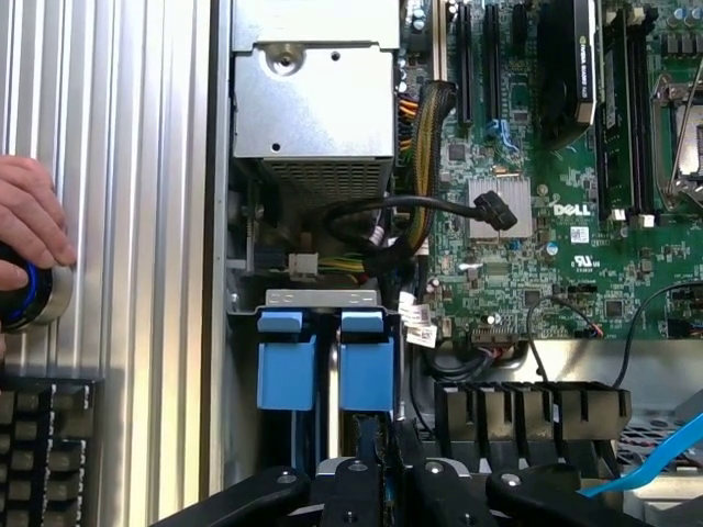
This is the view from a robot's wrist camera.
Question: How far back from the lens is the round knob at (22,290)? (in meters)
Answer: 0.302 m

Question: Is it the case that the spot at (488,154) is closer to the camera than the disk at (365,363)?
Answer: no

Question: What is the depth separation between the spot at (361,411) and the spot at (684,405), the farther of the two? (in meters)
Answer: 0.095 m

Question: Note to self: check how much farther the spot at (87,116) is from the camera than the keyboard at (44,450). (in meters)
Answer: 0.053 m

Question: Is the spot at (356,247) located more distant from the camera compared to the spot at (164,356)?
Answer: no

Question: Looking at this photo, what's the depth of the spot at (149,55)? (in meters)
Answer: 0.352 m

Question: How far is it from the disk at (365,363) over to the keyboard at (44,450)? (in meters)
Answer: 0.265 m

